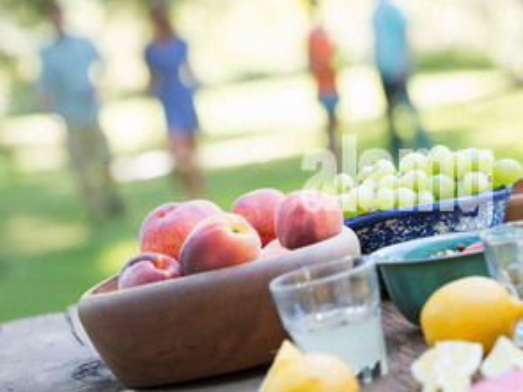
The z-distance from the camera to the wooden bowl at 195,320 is 133 cm.
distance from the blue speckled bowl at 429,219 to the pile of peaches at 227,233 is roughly 24 cm
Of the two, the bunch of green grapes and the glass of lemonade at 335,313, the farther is the bunch of green grapes.
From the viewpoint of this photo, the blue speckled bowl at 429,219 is 151 cm away.
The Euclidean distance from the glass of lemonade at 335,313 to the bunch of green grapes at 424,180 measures 34 cm.
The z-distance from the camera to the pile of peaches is 134 cm.
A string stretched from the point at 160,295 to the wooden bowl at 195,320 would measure 4 cm.
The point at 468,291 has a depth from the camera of 123 cm.
